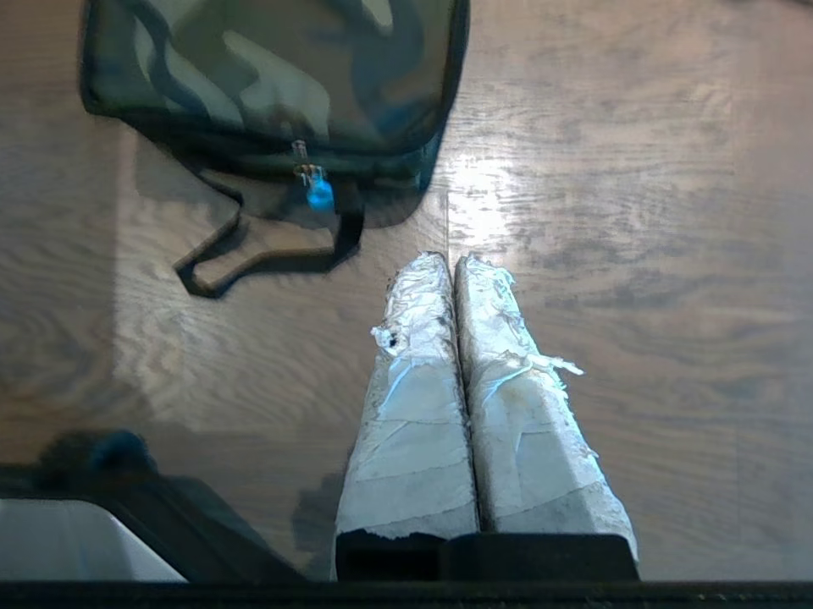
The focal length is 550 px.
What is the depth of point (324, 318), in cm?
61.1
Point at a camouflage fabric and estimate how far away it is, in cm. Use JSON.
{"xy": [317, 70], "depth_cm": 44.6}
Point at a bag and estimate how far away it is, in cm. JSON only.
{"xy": [275, 87], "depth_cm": 44.5}
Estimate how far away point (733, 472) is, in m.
0.588
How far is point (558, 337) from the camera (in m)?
0.599
